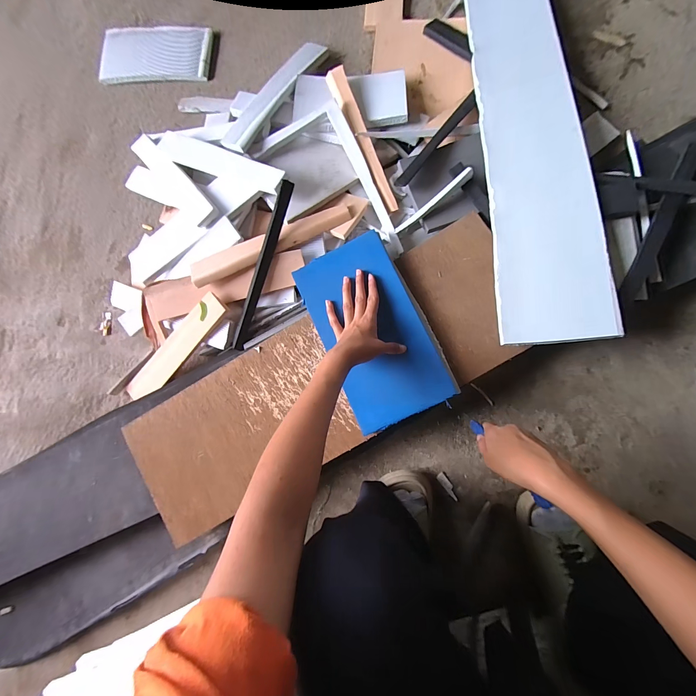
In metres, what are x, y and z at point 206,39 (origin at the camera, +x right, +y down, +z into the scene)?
(-0.299, -0.650, 0.663)

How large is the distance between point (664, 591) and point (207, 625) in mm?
322

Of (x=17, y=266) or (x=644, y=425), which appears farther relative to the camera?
(x=17, y=266)

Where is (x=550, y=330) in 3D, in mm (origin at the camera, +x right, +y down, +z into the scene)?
(278, -24, 432)

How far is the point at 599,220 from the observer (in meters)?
0.437

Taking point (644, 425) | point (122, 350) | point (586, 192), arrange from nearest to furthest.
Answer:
point (586, 192)
point (644, 425)
point (122, 350)

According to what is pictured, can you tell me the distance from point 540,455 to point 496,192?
0.376 metres

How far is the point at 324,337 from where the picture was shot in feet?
1.615

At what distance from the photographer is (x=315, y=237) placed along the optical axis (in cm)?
53.0

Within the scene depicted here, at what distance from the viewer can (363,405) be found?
1.558ft

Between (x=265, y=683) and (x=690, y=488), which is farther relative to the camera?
(x=690, y=488)

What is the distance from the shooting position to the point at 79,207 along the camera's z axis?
2.214 feet

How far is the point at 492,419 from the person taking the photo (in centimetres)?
53.9

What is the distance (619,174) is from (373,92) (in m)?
0.418

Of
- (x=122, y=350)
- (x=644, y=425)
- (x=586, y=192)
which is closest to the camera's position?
(x=586, y=192)

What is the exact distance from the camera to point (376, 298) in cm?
47.0

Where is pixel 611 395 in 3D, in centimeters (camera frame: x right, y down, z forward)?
(42.8, 7.7, 51.2)

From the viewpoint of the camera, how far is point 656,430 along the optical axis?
0.501 meters

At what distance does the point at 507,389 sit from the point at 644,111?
0.537 metres

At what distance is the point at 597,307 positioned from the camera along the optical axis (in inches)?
16.71

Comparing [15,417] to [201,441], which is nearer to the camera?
[201,441]

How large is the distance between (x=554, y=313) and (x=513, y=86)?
1.232 ft

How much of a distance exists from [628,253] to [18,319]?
1127 mm
